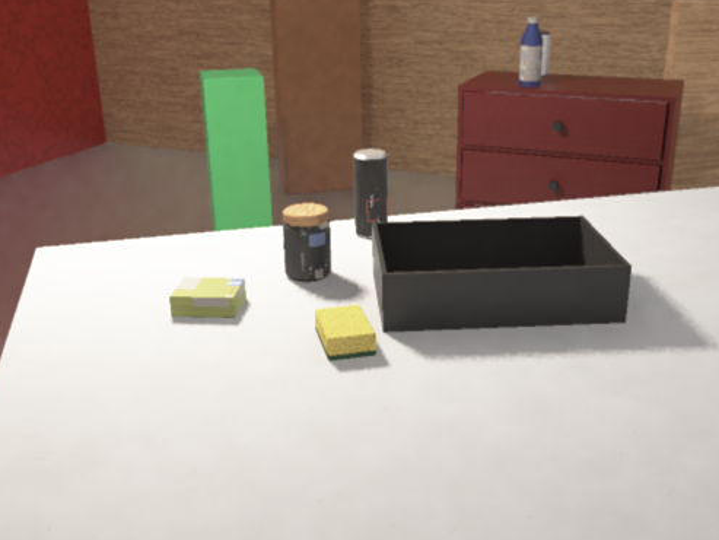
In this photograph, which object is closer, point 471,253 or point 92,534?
point 92,534

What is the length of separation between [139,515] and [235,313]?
397mm

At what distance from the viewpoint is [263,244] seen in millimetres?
1323

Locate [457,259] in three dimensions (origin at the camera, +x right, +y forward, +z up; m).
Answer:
(0.139, 1.197, 0.016)

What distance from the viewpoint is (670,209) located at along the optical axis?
1455 millimetres

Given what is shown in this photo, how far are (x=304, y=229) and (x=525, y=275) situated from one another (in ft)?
1.03

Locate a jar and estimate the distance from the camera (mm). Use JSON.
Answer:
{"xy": [306, 243], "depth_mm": 1146}

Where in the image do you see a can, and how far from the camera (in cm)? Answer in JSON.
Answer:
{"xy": [369, 190], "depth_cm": 130.4}

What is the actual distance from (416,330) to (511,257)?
0.25 m

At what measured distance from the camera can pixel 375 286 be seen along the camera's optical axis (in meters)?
1.14

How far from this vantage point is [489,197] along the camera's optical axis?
2.37 metres

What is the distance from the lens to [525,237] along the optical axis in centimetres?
119.0

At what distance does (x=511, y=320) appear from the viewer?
1.02 meters

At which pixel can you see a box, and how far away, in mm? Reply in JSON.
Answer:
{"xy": [207, 297], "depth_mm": 1059}

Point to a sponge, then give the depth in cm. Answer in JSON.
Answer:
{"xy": [344, 333], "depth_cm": 95.2}

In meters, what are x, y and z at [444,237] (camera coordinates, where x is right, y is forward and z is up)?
(0.119, 1.184, 0.046)

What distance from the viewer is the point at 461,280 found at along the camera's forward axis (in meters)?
1.00

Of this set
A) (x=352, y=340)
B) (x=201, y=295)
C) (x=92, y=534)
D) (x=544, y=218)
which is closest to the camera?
(x=92, y=534)

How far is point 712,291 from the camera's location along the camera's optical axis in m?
1.12

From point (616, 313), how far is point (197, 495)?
0.56 m
